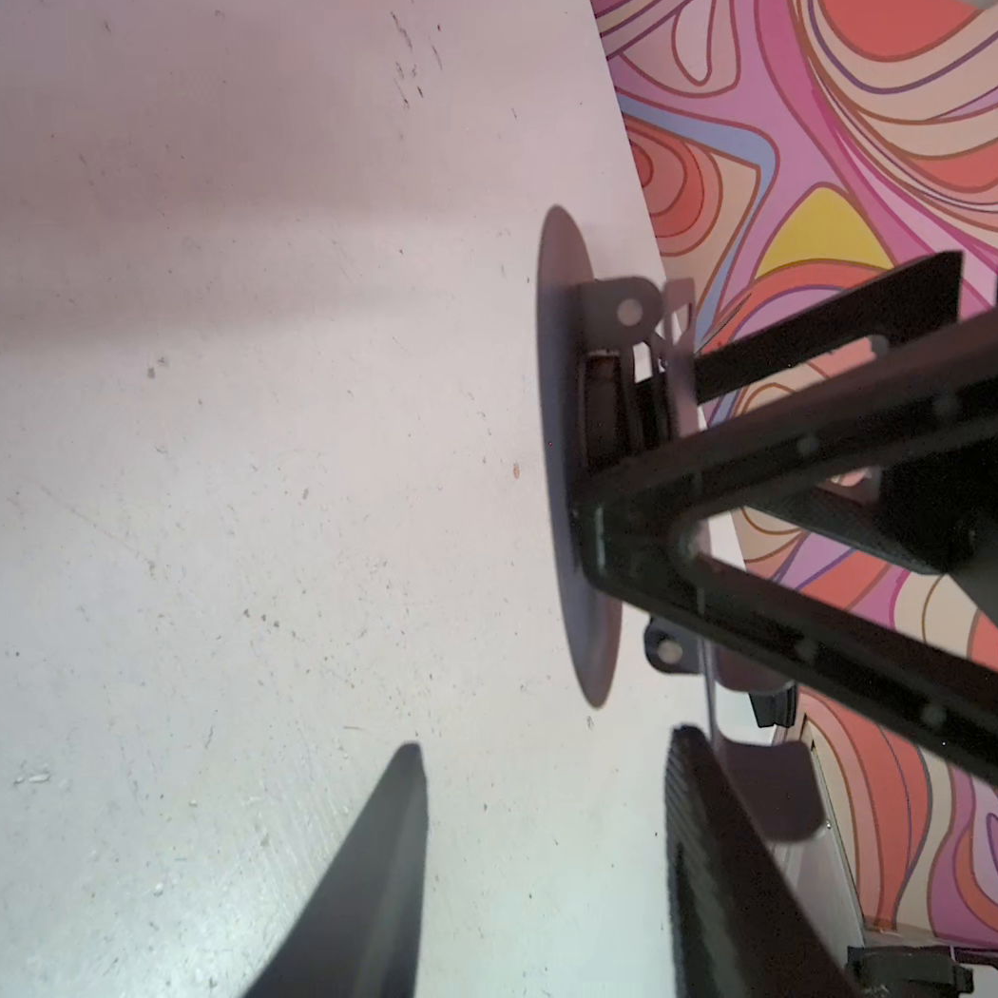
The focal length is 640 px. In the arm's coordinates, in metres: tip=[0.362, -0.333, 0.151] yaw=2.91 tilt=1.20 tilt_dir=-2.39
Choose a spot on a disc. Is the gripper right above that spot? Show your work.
Disc: pixel (588, 611)
Spot straight below the gripper: (105, 754)
Offset right in the image: about 0.002 m
Offset up in the image: about 0.022 m
Image right, in the arm's axes = (cos(yaw), sin(yaw)) = (cos(2.91), sin(2.91)) = (-0.973, 0.230)
Image up, in the arm's axes = (-sin(yaw), cos(yaw)) = (-0.230, -0.973)
Move = offset right * image right + offset up * image up = 0.002 * (-0.973, 0.230) + 0.022 * (-0.230, -0.973) = (-0.007, -0.021) m
Goal = tip + move = (0.362, -0.333) + (-0.007, -0.021) = (0.355, -0.354) m
Distance to move = sqrt((-0.007)^2 + (-0.021)^2) = 0.022 m
Lined up (within 0.02 m)? 0.022 >= 0.02, so no
